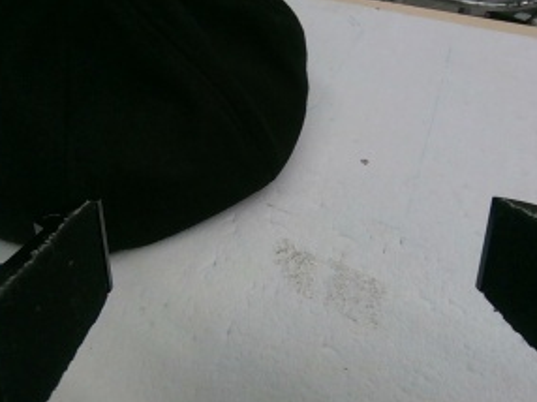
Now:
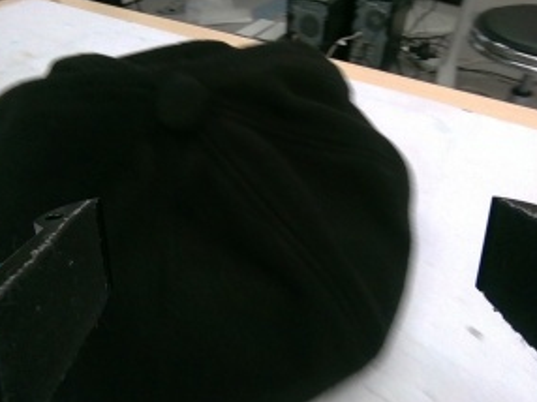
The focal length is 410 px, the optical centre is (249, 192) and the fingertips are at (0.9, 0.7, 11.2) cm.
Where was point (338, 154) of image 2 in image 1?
out of view
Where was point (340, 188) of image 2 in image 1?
[230, 27]
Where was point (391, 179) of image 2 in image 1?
[279, 24]
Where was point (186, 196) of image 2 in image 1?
[86, 25]
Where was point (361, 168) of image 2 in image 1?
[248, 9]
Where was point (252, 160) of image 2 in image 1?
out of view
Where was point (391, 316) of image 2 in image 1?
[290, 151]
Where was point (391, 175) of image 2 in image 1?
[279, 21]
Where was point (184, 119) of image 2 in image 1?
out of view
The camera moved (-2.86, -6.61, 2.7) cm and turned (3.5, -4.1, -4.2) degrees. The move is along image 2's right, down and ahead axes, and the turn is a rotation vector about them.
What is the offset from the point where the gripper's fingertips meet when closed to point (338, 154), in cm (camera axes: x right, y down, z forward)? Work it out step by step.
Same point in image 1: out of view, so can't triangulate
Depth by eye ≈ 17.4 cm
Right of the camera = (x - centre x) * depth / focal length = (338 - 249) * 17.4 / 410 = 3.8 cm
Down from the camera = (y - centre y) * depth / focal length = (154 - 192) * 17.4 / 410 = -1.6 cm
Offset = (right, down, depth) - fingertips = (3.8, -1.6, 17.4) - (0.9, 0.7, 11.2) = (2.9, -2.3, 6.2) cm
Between the fingers? no
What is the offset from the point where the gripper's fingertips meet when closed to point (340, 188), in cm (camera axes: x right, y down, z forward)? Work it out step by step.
Same point in image 1: (230, 27)
Lens distortion: small
Without the rotation = (230, 27) rotated by (-3.5, 4.1, 4.2) degrees = (270, 56)
Disparity in y = 56 - 188 = -132 px
Pixels from centre = 56 - 192 = -136 px
Depth = (focal length * move down - pixels from centre * move ahead) / disparity = (410 * (-6.61) - (-136) * 2.7) / (-132) = (-2710.1 - (-367.2)) / (-132) = -2342.9 / (-132) = 17.7 cm
Right of the camera = (x - centre x) * depth / focal length = (340 - 249) * 17.7 / 410 = 3.9 cm
Down from the camera = (y - centre y) * depth / focal length = (188 - 192) * 17.7 / 410 = -0.2 cm
Offset = (right, down, depth) - fingertips = (3.9, -0.2, 17.7) - (0.9, 0.7, 11.2) = (3.0, -0.9, 6.5) cm
Between the fingers? no
